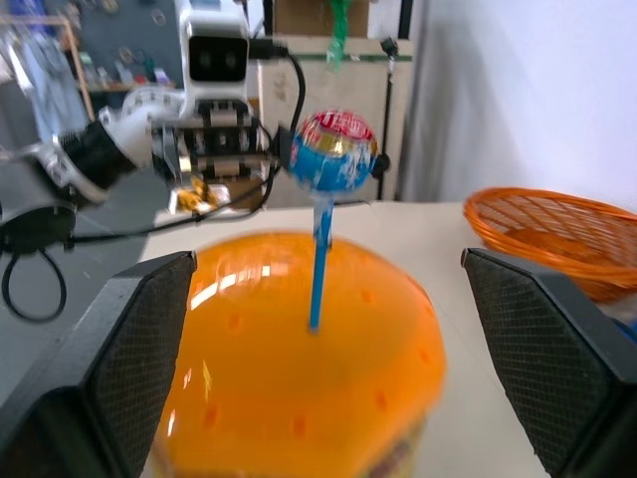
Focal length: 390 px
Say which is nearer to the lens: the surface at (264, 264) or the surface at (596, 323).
The surface at (596, 323)
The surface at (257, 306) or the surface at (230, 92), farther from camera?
The surface at (230, 92)
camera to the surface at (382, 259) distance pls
Approx. 20.2 centimetres
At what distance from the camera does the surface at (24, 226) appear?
Approx. 30.1 centimetres
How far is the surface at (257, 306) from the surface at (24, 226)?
Approx. 25.6 centimetres
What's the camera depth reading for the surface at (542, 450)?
Approx. 7.0 centimetres
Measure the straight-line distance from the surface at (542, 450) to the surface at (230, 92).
Approx. 27.7 centimetres
